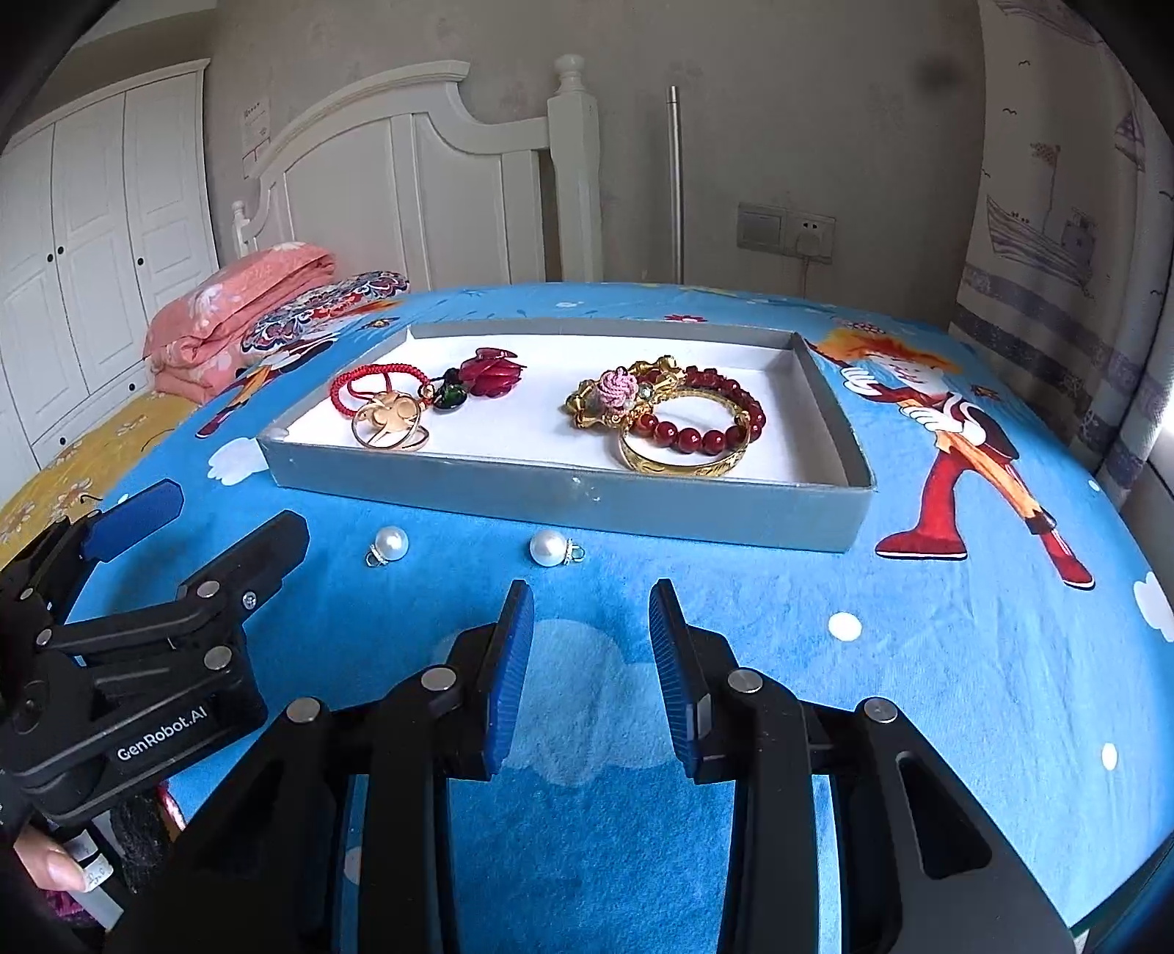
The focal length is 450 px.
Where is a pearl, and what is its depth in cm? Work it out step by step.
Pixel: (552, 548)
Opposite edges: (530, 551), (574, 543)
Size in pixels = √((574 - 530)² + (551 - 543)²) = 45 px
Actual size ≈ 1.7 cm
Depth = focal length × actual size / size in pixels = 450 × 1.7 / 45 = 17.0 cm
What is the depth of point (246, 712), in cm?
7.0
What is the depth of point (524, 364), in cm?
29.7
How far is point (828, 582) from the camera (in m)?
0.15
